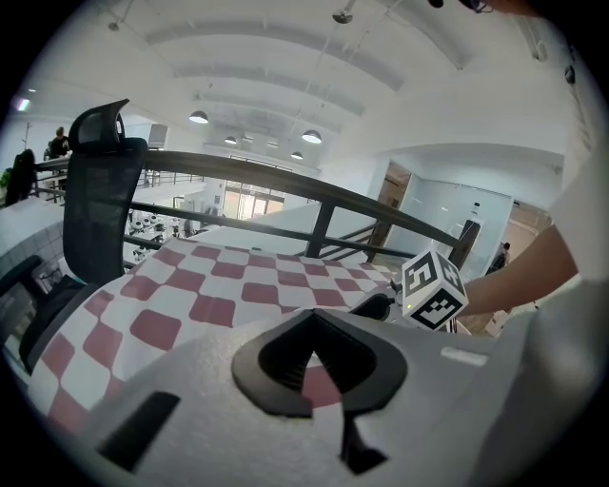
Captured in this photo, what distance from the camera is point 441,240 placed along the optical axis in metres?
0.83

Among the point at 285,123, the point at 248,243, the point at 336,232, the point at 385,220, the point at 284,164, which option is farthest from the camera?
the point at 284,164

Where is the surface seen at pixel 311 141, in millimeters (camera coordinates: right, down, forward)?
(88, -2648, 3294)

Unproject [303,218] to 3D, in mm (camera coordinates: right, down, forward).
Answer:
(-70, -336, 1956)

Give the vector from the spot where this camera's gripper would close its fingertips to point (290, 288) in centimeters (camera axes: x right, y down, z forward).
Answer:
(-5.4, 6.7, 25.4)

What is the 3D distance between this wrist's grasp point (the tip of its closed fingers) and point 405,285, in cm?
14.0

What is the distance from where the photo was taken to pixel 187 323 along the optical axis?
18.6 centimetres

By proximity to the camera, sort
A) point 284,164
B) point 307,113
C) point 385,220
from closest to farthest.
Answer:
point 385,220 → point 307,113 → point 284,164

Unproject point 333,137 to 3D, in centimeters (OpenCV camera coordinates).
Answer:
(95.7, -399.8, 470.4)

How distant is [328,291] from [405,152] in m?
3.01

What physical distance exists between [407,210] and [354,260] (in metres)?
2.74

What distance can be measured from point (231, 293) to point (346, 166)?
15.667ft

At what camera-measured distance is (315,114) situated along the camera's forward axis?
3.69 m

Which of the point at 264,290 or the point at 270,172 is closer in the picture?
the point at 264,290

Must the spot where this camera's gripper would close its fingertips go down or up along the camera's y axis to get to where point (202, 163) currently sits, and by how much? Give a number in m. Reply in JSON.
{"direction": "up", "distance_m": 0.331}

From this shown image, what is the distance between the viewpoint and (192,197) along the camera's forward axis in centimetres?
524.0

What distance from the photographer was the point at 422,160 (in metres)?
2.52

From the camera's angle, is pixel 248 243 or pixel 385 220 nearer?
pixel 385 220

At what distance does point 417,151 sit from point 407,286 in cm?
290.5

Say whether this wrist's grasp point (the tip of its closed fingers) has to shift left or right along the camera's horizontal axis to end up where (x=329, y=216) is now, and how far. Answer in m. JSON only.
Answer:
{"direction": "right", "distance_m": 0.083}

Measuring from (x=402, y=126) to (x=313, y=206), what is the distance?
230.9cm

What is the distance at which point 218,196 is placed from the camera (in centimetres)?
571.6

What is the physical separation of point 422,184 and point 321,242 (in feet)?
14.80

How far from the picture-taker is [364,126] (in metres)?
3.00

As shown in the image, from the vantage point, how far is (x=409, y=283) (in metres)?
0.17

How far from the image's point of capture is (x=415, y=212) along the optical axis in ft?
11.54

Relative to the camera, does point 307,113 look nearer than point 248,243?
No
